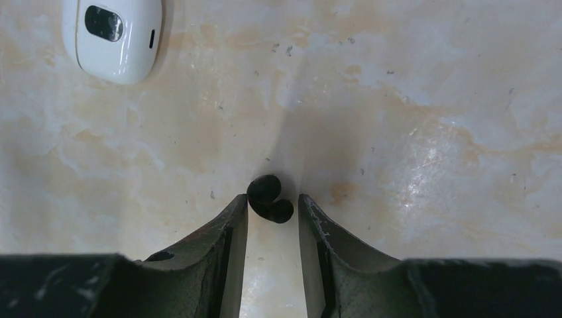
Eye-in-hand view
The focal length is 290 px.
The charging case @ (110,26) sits 12.7 centimeters from the camera.
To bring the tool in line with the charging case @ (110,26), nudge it left.
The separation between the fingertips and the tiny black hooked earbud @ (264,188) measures 0.8 centimeters.
